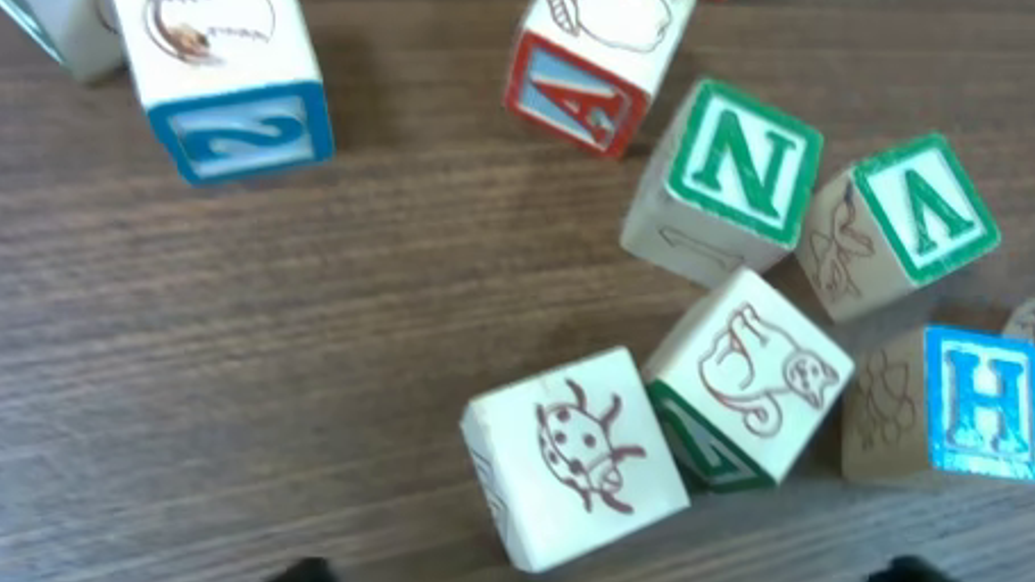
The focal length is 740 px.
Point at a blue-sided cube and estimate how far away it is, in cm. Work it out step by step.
Location: (228, 55)
Endpoints: (132, 79), (308, 33)
Apparent size = √((308 - 132)² + (79 - 33)²) = 182 px
Physical size ≈ 2.9 cm
Distance from the camera = focal length · physical size / apparent size = 740 · 2.9 / 182 = 11.8 cm
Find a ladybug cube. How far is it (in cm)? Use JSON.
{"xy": [576, 460], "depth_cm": 12.3}
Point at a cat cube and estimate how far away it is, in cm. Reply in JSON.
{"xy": [758, 369], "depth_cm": 13.6}
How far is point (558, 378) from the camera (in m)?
0.126
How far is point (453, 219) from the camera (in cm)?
16.0
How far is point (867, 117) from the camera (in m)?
0.202
